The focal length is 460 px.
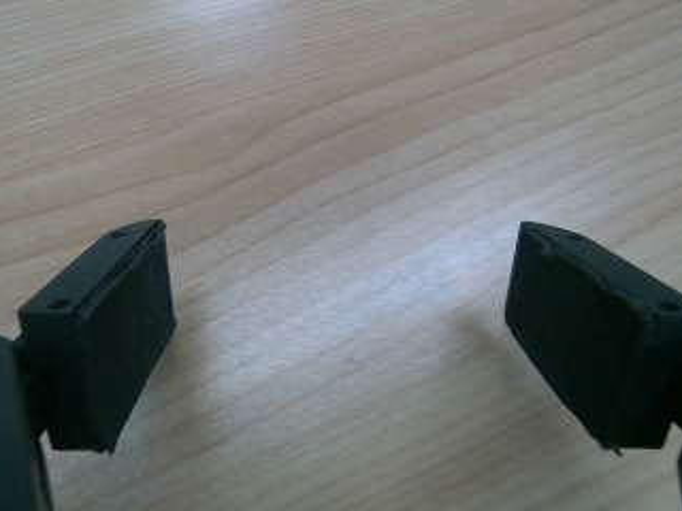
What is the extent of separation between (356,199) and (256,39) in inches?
2.66

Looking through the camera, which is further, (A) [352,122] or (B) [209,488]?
(A) [352,122]

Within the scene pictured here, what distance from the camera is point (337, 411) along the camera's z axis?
0.099 m

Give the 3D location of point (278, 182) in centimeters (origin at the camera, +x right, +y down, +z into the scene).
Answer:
(-1.7, -2.0, 12.4)

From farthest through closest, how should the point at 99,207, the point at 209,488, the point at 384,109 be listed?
1. the point at 384,109
2. the point at 99,207
3. the point at 209,488

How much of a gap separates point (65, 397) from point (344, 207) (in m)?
0.078

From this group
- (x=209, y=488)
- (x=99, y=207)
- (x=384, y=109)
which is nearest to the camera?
(x=209, y=488)

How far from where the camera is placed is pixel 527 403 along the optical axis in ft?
0.339

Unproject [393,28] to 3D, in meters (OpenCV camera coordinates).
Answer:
(0.017, -0.075, 0.153)

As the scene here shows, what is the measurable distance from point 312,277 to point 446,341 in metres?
0.035

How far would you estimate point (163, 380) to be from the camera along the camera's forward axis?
0.325 feet

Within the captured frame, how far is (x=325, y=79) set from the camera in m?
0.141

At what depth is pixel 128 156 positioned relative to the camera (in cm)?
12.4

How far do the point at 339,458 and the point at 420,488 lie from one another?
0.017 meters

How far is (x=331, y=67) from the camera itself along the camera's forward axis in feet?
0.471

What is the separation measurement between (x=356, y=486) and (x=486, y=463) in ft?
0.090

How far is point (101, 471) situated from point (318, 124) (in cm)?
10.2

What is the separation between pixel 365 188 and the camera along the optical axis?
0.409ft

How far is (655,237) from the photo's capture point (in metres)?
0.125

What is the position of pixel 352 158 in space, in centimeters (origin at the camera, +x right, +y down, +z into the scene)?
(0.3, -2.7, 12.9)

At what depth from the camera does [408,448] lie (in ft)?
0.319
